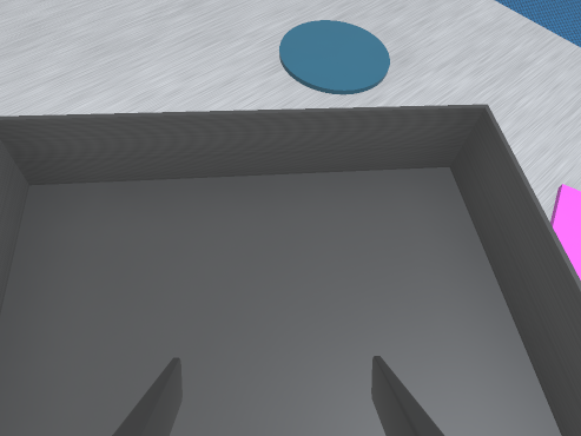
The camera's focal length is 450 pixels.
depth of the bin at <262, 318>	23.3 cm
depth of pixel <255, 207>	27.3 cm
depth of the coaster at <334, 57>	36.3 cm
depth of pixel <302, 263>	25.4 cm
